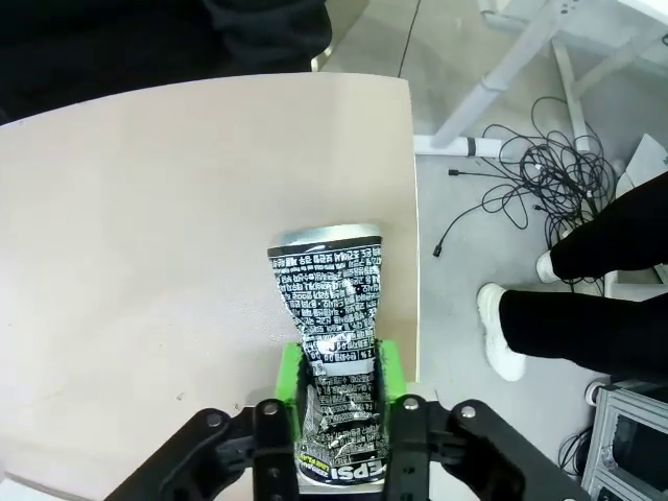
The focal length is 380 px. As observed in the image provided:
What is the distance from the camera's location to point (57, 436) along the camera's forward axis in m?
0.18

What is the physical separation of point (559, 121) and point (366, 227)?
1365 mm

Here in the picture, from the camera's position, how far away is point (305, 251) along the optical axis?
0.441 ft

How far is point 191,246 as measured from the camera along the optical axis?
0.19 metres

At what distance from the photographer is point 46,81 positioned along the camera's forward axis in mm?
200

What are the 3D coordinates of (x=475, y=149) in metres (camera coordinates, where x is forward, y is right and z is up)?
(1.075, 0.440, 0.336)

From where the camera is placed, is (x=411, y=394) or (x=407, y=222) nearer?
(x=411, y=394)

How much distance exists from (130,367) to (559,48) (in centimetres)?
164.0

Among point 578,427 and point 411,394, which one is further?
point 578,427

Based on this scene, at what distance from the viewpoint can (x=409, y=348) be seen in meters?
0.19

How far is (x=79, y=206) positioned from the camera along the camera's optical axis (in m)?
0.19

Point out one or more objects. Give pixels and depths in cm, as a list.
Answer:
- dented silver can (326, 303): 13.4 cm

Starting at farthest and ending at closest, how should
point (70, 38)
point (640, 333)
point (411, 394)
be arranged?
point (640, 333) > point (70, 38) > point (411, 394)

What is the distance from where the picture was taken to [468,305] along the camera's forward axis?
1.08m

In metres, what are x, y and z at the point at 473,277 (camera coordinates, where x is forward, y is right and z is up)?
(1.085, 0.424, -0.058)

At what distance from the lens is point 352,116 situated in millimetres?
194

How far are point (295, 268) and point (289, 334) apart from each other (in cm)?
6.5

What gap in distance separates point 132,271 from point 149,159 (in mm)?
65
